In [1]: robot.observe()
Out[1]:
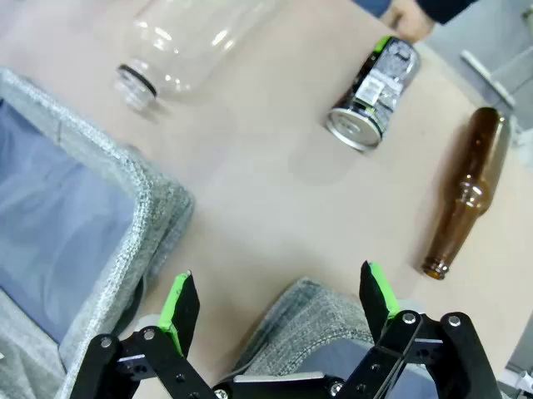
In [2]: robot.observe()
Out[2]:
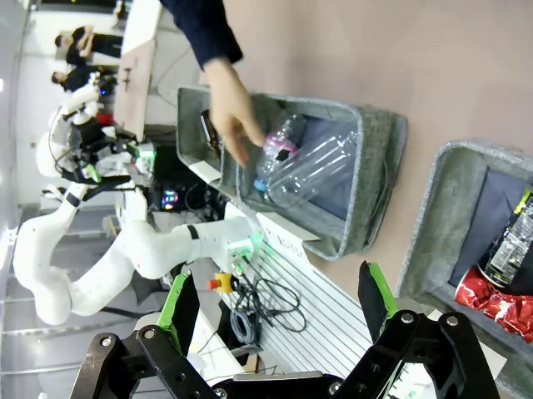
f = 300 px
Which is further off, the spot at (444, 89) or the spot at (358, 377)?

the spot at (444, 89)

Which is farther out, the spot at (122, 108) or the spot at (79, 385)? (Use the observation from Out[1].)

the spot at (122, 108)

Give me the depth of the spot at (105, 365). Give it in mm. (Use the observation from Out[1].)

approximately 81 millimeters

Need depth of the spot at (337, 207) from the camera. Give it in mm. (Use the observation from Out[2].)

approximately 463 millimeters

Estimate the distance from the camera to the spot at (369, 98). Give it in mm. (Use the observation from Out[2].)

approximately 389 millimeters

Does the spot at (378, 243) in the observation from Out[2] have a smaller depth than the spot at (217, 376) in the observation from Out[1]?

no

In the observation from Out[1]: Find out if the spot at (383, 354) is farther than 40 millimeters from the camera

yes

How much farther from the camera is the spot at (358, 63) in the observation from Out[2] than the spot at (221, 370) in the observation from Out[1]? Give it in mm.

219 millimeters

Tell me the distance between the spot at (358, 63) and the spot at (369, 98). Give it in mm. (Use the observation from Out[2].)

approximately 61 millimeters

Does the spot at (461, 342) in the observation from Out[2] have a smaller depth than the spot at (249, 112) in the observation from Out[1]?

yes

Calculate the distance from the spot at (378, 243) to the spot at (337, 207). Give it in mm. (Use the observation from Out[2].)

approximately 92 millimeters

